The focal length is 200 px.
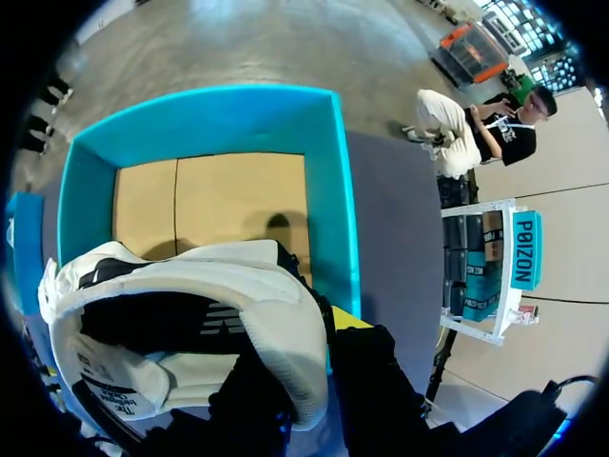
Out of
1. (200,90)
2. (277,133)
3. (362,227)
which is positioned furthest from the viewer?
(362,227)

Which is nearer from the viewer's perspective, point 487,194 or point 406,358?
point 406,358

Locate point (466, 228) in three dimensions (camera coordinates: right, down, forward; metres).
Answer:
(0.932, -0.039, 1.004)

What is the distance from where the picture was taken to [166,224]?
244mm

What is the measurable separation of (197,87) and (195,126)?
1356 millimetres

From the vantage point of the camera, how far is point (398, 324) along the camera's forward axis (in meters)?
0.359

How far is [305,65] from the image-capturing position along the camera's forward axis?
1.170 meters

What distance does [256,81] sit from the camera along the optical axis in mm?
1060

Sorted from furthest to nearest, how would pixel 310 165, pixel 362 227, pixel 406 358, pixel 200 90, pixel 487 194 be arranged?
pixel 487 194, pixel 406 358, pixel 362 227, pixel 310 165, pixel 200 90

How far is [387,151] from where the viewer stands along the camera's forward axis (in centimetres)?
36.4

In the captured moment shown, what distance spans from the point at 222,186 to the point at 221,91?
0.494 feet

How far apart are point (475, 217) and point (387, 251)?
102.2 centimetres

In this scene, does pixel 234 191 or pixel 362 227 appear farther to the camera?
pixel 362 227

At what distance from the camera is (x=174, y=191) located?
0.249m

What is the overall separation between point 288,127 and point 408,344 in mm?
476

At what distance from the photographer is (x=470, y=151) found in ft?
2.750

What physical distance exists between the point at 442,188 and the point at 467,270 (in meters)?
0.615

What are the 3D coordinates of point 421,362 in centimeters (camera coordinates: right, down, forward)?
(26.3, 32.7, 38.5)

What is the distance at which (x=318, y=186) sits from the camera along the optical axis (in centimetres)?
25.1

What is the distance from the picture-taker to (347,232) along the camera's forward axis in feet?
0.594

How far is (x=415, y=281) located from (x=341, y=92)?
1.456 m

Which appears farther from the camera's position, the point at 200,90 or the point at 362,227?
the point at 362,227

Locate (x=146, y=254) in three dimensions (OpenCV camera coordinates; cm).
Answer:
(-27.4, 3.3, 23.0)
